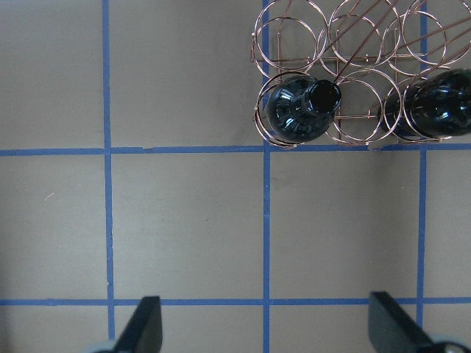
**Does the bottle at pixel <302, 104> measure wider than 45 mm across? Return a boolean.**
True

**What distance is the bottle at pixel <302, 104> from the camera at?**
29.3 cm.

